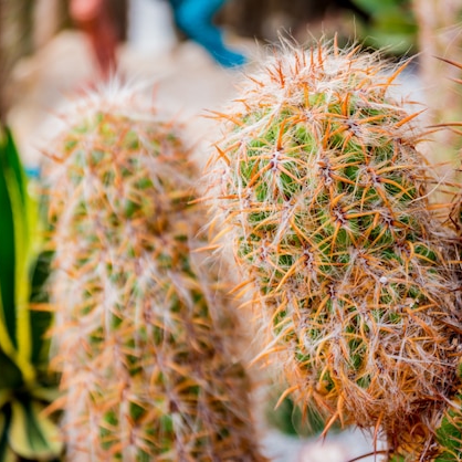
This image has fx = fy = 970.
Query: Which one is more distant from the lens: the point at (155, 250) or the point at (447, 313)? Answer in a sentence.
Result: Checking the point at (155, 250) against the point at (447, 313), the farther from the camera turns out to be the point at (155, 250).
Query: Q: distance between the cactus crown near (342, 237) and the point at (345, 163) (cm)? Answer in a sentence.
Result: The point at (345, 163) lies at a distance from the cactus crown near (342, 237) of about 3.2 cm.
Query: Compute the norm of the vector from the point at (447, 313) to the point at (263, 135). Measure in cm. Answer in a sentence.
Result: distance from the point at (447, 313) to the point at (263, 135) is roughly 11.4 cm
